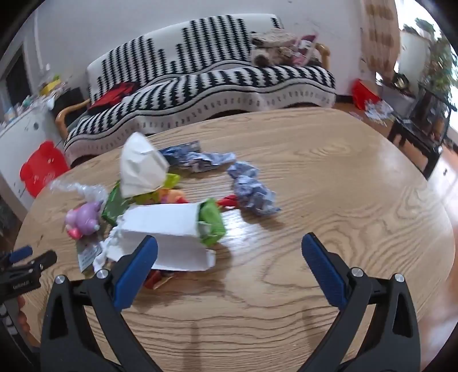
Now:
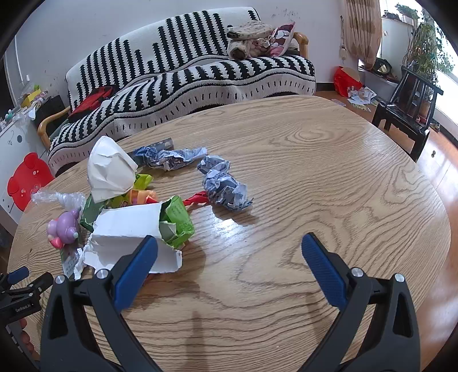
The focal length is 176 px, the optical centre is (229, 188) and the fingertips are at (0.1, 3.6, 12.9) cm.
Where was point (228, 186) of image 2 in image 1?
[259, 193]
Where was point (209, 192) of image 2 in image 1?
[240, 197]
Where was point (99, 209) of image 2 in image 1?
[122, 204]
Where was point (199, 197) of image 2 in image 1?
[228, 200]
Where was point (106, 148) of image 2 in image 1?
[139, 144]
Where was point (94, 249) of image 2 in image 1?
[118, 244]
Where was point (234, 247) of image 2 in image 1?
[260, 250]
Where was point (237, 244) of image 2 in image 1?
[263, 247]
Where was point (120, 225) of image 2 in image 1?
[151, 222]
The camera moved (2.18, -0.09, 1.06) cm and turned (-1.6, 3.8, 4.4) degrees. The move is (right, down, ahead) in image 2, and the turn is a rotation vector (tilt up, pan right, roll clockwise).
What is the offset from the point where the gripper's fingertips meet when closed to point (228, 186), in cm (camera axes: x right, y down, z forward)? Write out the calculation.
In image 1: (259, 193)
Lens distortion: small
Corrected for the turn = (259, 193) rotated by (1.6, -3.8, -4.4) degrees = (247, 186)
Disparity in x = 247 - 228 = 19 px
Pixels from centre = 247 - 229 = 18 px
Depth = (focal length × move right - pixels from centre × move ahead) / disparity = (176 × 2.18 - 18 × 1.06) / 19 = (383.68 - 19.08) / 19 = 364.6 / 19 = 19.2 cm
Right of the camera = (x - centre x) × depth / focal length = (228 - 229) × 19.2 / 176 = -0.1 cm
Down from the camera = (y - centre y) × depth / focal length = (186 - 188) × 19.2 / 176 = -0.2 cm
From the fingertips = (right, down, depth) - fingertips = (-0.1, -0.2, 19.2) - (0.1, 3.6, 12.9) = (-0.2, -3.8, 6.3) cm
Between the fingers? no
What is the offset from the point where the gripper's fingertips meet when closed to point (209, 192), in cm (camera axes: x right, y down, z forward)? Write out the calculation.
In image 1: (240, 197)
Lens distortion: small
Corrected for the turn = (240, 197) rotated by (1.6, -3.8, -4.4) degrees = (229, 192)
Disparity in x = 229 - 209 = 20 px
Pixels from centre = 229 - 229 = 0 px
Depth = (focal length × move right - pixels from centre × move ahead) / disparity = (176 × 2.18 - 0 × 1.06) / 20 = (383.68 - 0) / 20 = 383.68 / 20 = 19.2 cm
Right of the camera = (x - centre x) × depth / focal length = (209 - 229) × 19.2 / 176 = -2.2 cm
Down from the camera = (y - centre y) × depth / focal length = (192 - 188) × 19.2 / 176 = 0.4 cm
From the fingertips = (right, down, depth) - fingertips = (-2.2, 0.4, 19.2) - (0.1, 3.6, 12.9) = (-2.3, -3.2, 6.3) cm
Between the fingers? no
